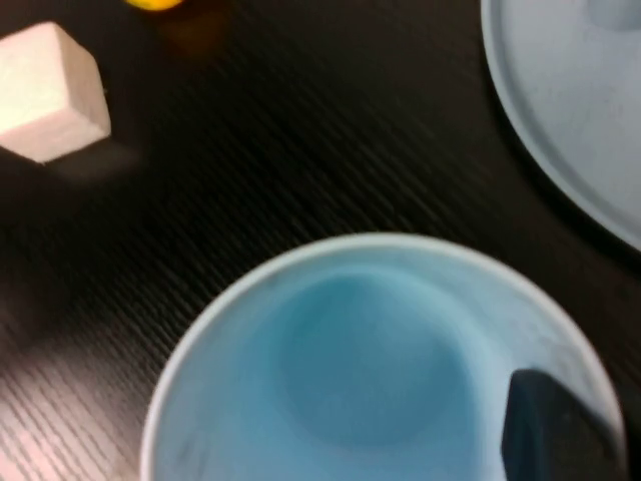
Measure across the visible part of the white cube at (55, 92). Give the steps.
Actual size ≈ 5.2 cm
Opposite edges: (55, 23), (55, 158)
Apparent size = 158 − 23 = 135 px
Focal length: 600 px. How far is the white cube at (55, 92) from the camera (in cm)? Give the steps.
Distance from the camera = focal length × actual size ÷ apparent size = 600 × 5.2 ÷ 135 = 23.1 cm
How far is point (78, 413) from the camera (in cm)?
22.9
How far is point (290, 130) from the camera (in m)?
0.231
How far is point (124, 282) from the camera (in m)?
0.235
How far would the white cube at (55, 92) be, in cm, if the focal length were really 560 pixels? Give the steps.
Distance from the camera = focal length × actual size ÷ apparent size = 560 × 5.2 ÷ 135 = 21.6 cm
